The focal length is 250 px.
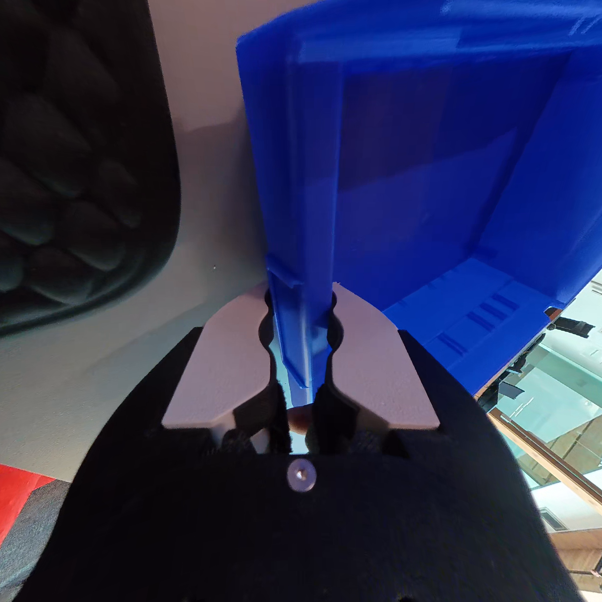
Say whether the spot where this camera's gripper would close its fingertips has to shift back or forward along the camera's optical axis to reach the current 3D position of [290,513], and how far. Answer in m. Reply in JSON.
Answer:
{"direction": "back", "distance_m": 0.100}

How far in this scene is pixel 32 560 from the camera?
1.21m

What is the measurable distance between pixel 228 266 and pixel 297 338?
51 mm

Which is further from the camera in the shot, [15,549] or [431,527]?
[15,549]

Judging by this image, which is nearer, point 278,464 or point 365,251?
point 278,464

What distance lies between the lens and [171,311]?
0.408 ft

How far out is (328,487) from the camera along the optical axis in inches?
1.91

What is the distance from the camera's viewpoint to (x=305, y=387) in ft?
0.47

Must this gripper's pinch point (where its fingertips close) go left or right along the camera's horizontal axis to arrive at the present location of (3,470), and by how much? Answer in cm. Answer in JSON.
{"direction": "left", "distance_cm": 66.2}

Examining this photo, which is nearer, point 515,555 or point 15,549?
point 515,555

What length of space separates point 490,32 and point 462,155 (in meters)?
0.14

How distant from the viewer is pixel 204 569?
39 millimetres

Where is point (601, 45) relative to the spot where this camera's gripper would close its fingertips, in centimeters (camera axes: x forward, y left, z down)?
(3.2, -21.2, -17.0)

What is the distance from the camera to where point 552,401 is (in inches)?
166.08

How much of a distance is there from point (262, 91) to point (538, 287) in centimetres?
33.2

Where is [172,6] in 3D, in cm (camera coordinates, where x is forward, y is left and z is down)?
(7.1, 3.6, -8.3)

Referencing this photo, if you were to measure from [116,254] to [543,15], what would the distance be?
0.14m

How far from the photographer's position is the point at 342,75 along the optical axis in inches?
2.44

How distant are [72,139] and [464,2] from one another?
91 mm

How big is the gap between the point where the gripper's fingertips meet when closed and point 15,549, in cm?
197.3

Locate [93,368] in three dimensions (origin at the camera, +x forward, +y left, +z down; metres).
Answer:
(0.118, 0.097, 0.032)

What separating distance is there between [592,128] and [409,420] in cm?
29.7

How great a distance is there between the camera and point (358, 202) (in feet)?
0.50

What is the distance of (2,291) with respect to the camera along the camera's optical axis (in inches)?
2.73

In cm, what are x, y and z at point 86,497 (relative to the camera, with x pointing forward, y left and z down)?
(5.0, 4.2, 3.9)

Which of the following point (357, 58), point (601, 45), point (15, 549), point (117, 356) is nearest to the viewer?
point (357, 58)

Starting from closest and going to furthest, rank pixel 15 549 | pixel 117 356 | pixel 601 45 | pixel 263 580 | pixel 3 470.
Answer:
pixel 263 580 → pixel 117 356 → pixel 601 45 → pixel 3 470 → pixel 15 549
